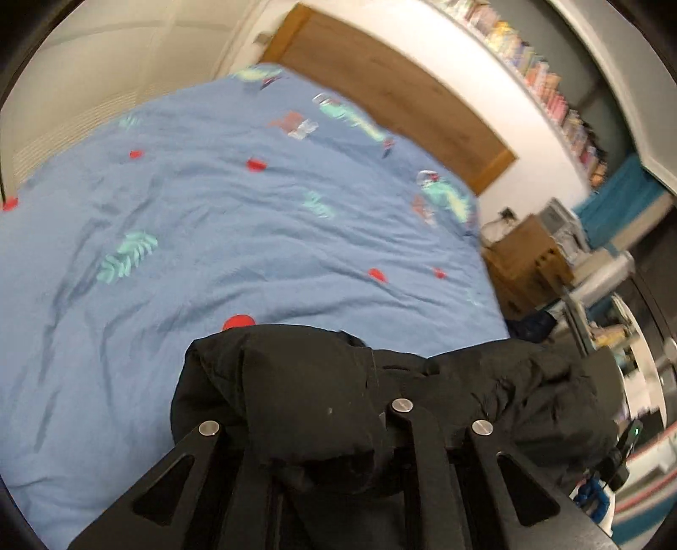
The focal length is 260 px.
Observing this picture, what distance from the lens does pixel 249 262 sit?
33.3cm

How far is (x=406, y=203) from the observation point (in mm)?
798

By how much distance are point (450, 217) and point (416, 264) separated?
0.55 m

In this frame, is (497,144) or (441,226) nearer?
(441,226)

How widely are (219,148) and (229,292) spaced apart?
13.26 inches

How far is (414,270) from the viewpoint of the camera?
1.911 ft

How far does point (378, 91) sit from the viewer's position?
3.529ft

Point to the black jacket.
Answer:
(321,402)

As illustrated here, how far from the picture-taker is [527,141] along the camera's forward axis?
1109 mm

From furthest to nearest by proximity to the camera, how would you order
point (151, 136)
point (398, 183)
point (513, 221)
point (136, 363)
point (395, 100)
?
point (513, 221)
point (395, 100)
point (398, 183)
point (151, 136)
point (136, 363)

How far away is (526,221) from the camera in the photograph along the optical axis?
1.48 m

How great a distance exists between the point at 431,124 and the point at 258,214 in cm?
124.8

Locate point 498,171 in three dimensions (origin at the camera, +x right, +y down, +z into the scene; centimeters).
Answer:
(93.7, -70.1, 126.6)

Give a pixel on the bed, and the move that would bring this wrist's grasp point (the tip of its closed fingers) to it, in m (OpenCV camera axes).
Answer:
(212, 211), offset (-0.194, -0.146, 0.211)

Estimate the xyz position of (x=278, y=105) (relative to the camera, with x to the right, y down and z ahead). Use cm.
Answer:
(-21.1, -59.1, 68.7)

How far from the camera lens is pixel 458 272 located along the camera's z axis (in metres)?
0.75

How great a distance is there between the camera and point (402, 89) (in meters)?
1.05

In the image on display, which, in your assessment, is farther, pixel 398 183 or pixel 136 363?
pixel 398 183
